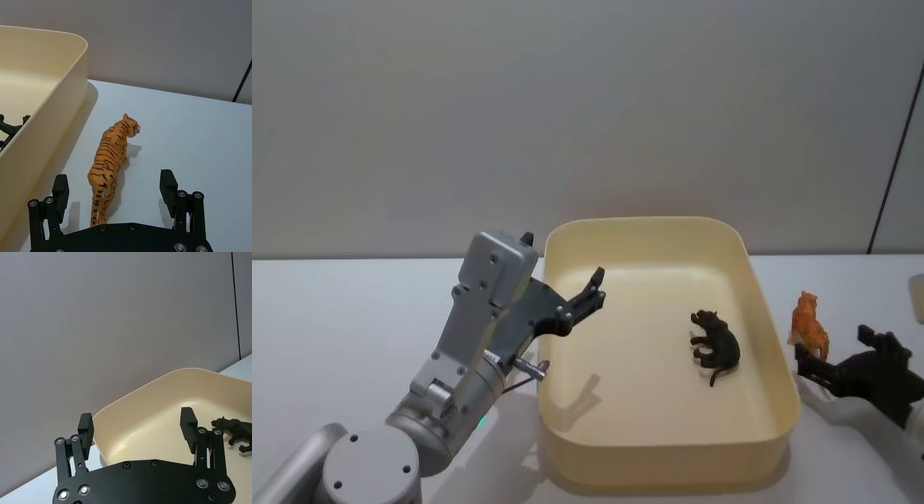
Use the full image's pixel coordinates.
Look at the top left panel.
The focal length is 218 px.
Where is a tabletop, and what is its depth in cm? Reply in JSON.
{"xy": [220, 143], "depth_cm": 26.5}
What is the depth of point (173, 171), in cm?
23.5
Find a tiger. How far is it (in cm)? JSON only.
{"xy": [112, 152], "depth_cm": 18.8}
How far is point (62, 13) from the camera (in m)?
0.302
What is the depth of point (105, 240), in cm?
10.7
